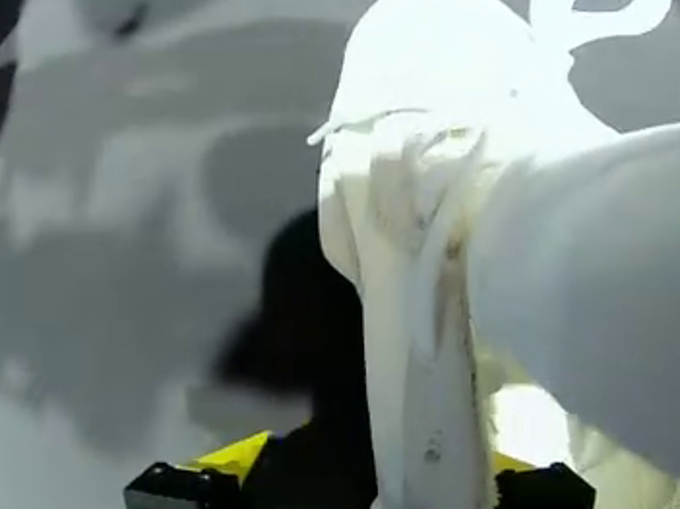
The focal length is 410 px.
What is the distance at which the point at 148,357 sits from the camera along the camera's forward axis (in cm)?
16.5

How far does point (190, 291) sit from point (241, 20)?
5.82 inches

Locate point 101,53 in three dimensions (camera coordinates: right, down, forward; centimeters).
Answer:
(-15.0, -12.7, 20.1)

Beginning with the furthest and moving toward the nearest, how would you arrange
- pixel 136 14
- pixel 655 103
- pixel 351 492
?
pixel 136 14, pixel 655 103, pixel 351 492

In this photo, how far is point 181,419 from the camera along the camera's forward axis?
0.522 ft

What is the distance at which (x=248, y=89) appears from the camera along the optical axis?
0.612ft

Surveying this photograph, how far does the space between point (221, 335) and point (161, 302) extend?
0.107 feet

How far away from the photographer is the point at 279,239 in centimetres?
17.1

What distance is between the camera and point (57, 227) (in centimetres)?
18.1

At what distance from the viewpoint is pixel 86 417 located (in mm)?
161

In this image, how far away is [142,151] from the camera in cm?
18.4

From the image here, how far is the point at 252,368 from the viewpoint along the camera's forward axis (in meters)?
0.16

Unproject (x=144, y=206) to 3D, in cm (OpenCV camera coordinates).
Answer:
(-9.3, -2.4, 17.8)

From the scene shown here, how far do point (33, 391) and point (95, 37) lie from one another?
215 millimetres

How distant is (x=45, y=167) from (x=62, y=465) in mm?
163

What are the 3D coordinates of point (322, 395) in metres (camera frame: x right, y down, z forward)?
(-0.008, 0.056, 0.158)

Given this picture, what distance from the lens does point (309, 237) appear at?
6.71 inches

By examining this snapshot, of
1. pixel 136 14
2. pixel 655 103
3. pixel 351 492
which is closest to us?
pixel 351 492

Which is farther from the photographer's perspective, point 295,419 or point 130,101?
point 130,101

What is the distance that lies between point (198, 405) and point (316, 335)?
60 mm

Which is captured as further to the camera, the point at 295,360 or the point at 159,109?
the point at 159,109

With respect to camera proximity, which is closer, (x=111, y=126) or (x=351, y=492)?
(x=351, y=492)

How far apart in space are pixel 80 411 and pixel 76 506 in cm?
5.6
